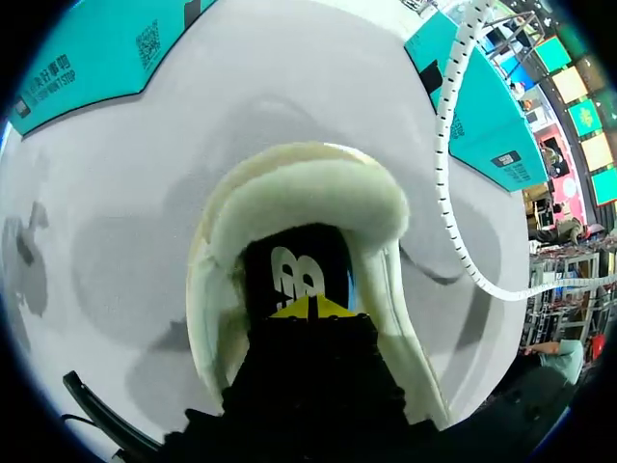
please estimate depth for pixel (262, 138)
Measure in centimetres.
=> 15.5
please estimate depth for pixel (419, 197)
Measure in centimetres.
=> 20.5
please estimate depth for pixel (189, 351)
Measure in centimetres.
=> 10.9
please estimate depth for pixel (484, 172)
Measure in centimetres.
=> 27.9
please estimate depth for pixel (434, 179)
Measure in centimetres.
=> 22.0
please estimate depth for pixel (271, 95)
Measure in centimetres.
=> 16.5
